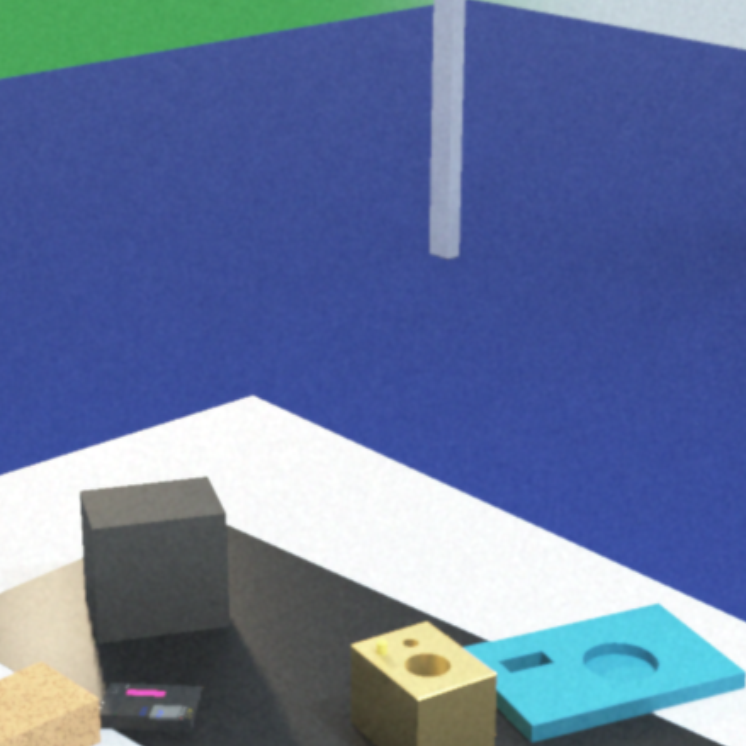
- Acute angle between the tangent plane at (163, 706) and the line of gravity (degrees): 79 deg
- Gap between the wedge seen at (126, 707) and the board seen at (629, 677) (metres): 0.155 m
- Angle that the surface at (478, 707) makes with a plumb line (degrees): 0 deg
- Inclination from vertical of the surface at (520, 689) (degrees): 90 deg
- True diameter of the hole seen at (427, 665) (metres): 0.026 m
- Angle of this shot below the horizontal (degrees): 22 deg
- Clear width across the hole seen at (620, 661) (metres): 0.045 m
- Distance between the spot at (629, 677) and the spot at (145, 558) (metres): 0.304 m
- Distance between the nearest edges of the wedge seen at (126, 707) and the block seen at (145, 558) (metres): 0.049 m
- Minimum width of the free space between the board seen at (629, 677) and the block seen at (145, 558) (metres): 0.149 m
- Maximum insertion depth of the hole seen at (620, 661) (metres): 0.008 m
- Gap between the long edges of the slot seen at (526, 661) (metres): 0.015 m
